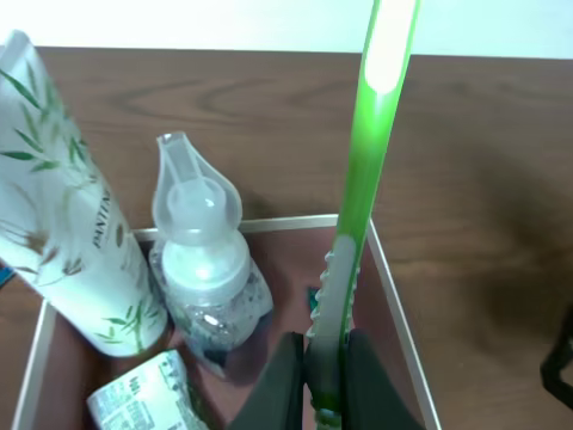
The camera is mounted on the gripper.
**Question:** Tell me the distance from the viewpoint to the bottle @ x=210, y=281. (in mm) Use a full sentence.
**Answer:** In this image, the depth of the bottle @ x=210, y=281 is roughly 181 mm.

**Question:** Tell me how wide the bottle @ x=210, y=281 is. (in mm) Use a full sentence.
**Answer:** The span of the bottle @ x=210, y=281 from edge to edge is 51 mm.

